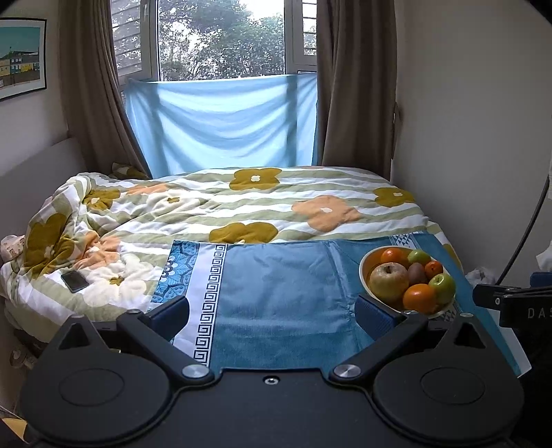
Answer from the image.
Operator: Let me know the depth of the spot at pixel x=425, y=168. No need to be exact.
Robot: It's roughly 48 inches from the lens.
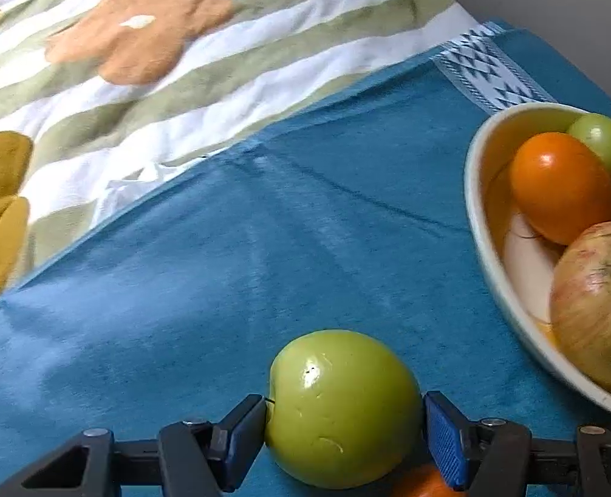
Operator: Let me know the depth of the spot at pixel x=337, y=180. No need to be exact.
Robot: It's roughly 9 inches from the lens.
